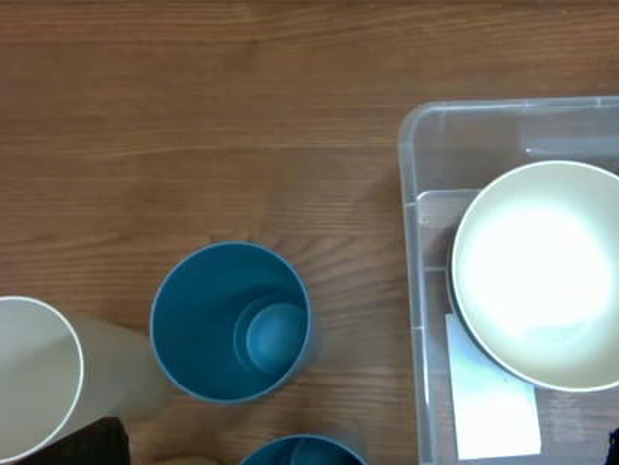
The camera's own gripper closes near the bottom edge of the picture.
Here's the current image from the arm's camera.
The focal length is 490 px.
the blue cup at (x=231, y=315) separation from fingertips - 30 cm.
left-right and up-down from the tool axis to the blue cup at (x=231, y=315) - Left: 11 cm and down: 12 cm.
